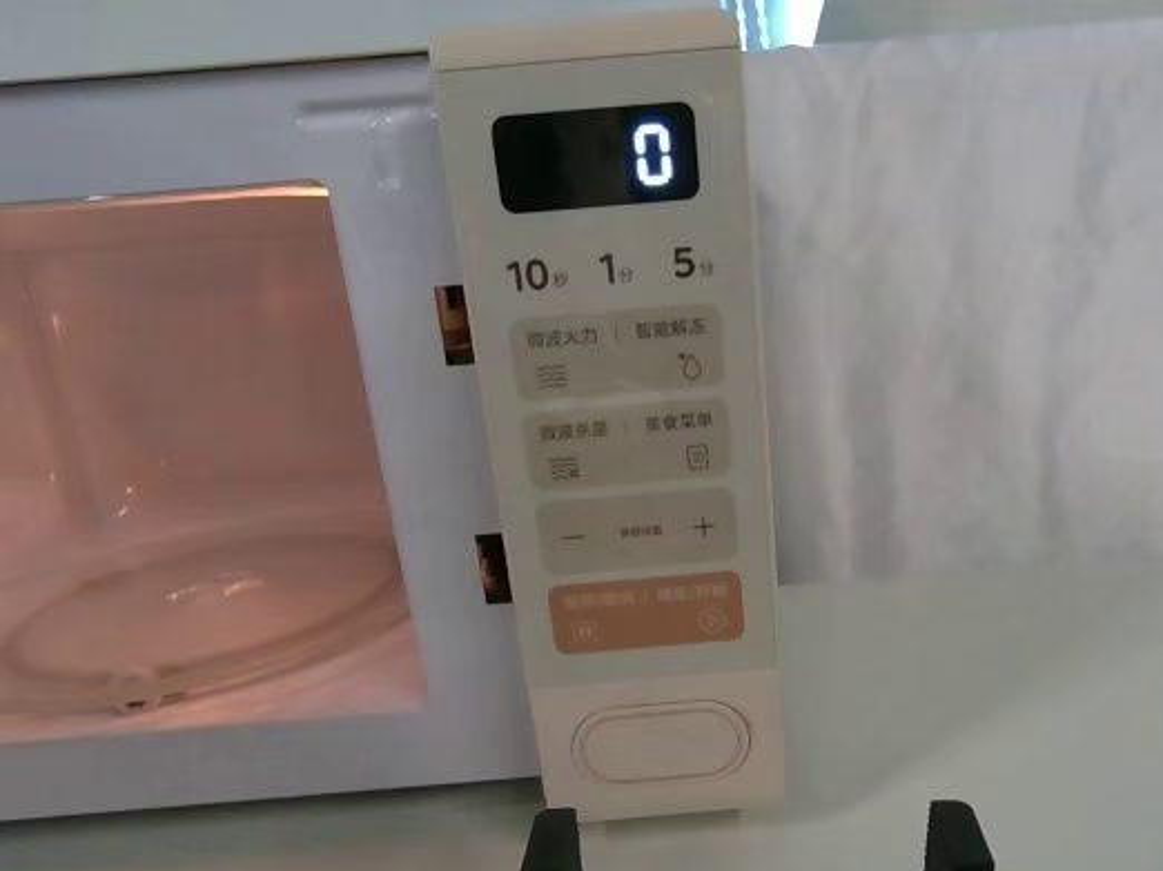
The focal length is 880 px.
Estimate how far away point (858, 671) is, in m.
0.407
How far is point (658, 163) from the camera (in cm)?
22.7
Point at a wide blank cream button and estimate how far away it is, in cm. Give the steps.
Position in the image: (680, 740)
Opposite edges: (573, 748), (748, 737)
Size in pixels = sqrt((748 - 573)^2 + (748 - 737)^2) = 175 px
Physical size: about 5.7 cm
Depth = focal length * physical size / size in pixels = 880 * 5.7 / 175 = 28.7 cm
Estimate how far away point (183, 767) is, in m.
0.313
